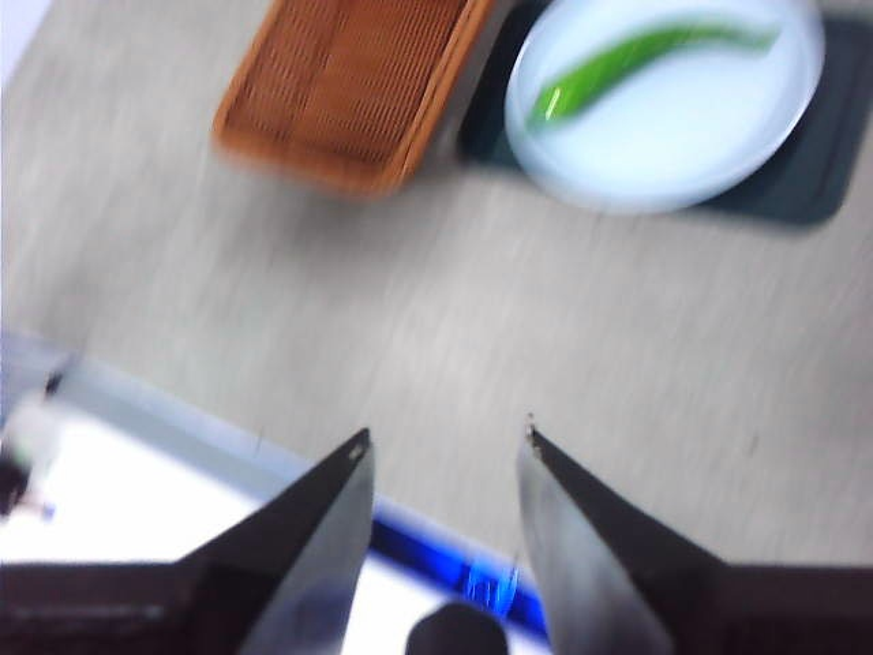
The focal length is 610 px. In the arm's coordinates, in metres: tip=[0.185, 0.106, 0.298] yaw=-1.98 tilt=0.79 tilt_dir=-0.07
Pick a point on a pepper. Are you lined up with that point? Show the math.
Pepper: pixel (641, 56)
Spot straight below the gripper: (595, 535)
Error right in the picture ~ 0.060 m
Error up in the picture ~ 0.313 m
Picture right, in the arm's axes = (cos(yaw), sin(yaw)) = (cos(-1.98), sin(-1.98)) = (-0.398, -0.917)
Picture up, in the arm's axes = (-sin(yaw), cos(yaw)) = (0.917, -0.398)
Move = error right * picture right + error up * picture up = 0.060 * (-0.398, -0.917) + 0.313 * (0.917, -0.398) = (0.263, -0.180) m
Target = tip + move = (0.185, 0.106) + (0.263, -0.180) = (0.448, -0.074) m
Distance to move = sqrt(0.263**2 + (-0.180)**2) = 0.319 m
Lined up (within 0.02 m)? 0.319 >= 0.02, so no
